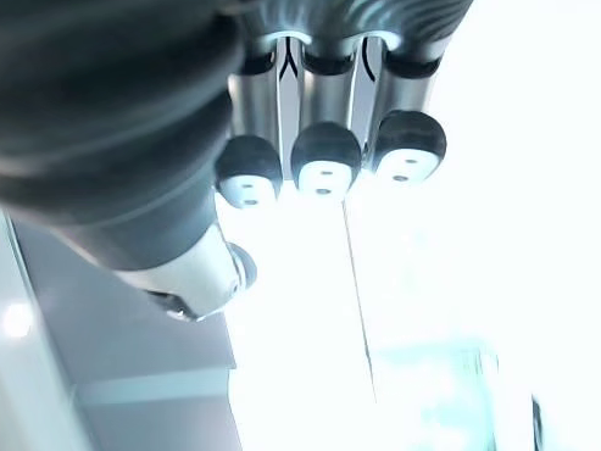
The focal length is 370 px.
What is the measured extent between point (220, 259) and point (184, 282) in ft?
0.042

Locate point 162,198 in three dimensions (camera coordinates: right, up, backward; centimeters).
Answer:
(-2.7, 0.5, -7.3)

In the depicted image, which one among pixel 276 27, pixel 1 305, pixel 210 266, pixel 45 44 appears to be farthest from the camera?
pixel 1 305

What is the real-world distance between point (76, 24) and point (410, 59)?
7.9 cm

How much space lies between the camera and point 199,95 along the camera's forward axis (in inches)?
2.44

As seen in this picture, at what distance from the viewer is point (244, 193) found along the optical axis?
0.398ft

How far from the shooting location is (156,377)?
1.848 m

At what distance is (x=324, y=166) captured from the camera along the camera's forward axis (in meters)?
0.114

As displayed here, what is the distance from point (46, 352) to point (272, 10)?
2442 millimetres

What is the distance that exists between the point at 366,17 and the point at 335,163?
45 millimetres

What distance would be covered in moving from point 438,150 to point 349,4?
5.4 centimetres

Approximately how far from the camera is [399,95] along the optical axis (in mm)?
109

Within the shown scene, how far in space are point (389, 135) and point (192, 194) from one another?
6.3 centimetres

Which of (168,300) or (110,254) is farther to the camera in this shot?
(168,300)

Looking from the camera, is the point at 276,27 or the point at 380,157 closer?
the point at 276,27

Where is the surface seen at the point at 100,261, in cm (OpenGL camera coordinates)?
(-4.9, -0.9, -9.0)

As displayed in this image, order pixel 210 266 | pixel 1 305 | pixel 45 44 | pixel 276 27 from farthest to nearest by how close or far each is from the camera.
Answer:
pixel 1 305, pixel 210 266, pixel 276 27, pixel 45 44

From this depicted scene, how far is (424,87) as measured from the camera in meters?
0.107

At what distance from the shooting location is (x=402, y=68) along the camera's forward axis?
0.103 m

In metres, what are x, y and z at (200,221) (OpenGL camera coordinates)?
(-0.024, 0.001, -0.090)

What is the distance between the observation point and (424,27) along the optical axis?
8.2cm

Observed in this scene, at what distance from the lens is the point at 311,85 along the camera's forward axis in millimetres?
114

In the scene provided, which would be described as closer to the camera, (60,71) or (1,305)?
(60,71)
